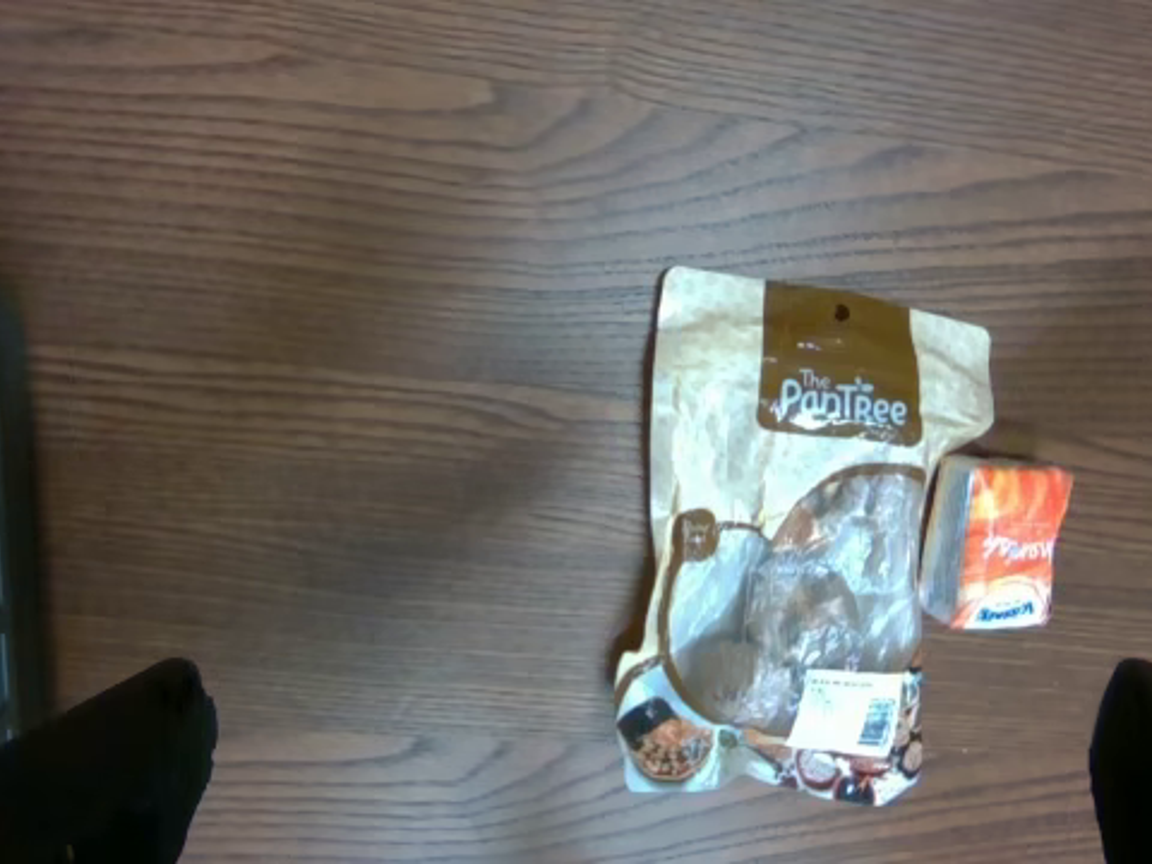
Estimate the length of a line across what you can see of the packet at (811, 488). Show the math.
Real span ~ 21.4 cm
Opposite edges: (777, 782), (834, 291)
Span in pixels = sqrt((834 - 777)**2 + (782 - 291)**2) = 494 px
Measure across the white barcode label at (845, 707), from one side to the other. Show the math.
Real span ~ 3.6 cm
Opposite edges: (840, 753), (850, 672)
Span in pixels = sqrt((850 - 840)**2 + (753 - 672)**2) = 82 px
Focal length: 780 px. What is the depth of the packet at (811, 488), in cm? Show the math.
Distance from the camera = focal length * real span / span in pixels = 780 * 21.4 / 494 = 33.8 cm
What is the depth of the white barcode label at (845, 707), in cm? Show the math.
Distance from the camera = focal length * real span / span in pixels = 780 * 3.6 / 82 = 34.2 cm
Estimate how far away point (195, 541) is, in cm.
32.6
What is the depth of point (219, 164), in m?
0.307
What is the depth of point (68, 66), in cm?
29.6
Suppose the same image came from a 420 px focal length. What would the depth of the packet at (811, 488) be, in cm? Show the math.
Distance from the camera = focal length * real span / span in pixels = 420 * 21.4 / 494 = 18.2 cm
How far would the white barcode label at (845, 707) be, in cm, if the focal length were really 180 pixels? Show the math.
Distance from the camera = focal length * real span / span in pixels = 180 * 3.6 / 82 = 7.9 cm
